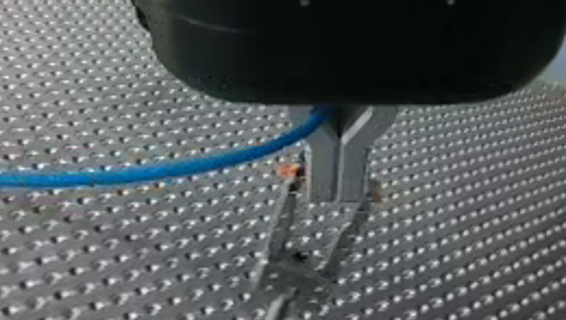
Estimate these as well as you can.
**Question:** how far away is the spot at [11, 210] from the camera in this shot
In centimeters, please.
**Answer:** The spot at [11, 210] sits about 41.8 cm away.

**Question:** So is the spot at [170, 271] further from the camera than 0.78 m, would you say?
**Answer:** No.

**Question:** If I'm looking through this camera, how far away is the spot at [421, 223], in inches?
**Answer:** 21.0 in or so.

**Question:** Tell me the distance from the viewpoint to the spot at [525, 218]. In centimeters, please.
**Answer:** 58.4 cm or so.

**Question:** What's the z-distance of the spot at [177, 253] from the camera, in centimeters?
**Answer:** I'd say 42.9 cm.

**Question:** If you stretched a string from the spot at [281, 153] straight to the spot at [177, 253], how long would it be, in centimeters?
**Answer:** The distance is about 15.7 cm.

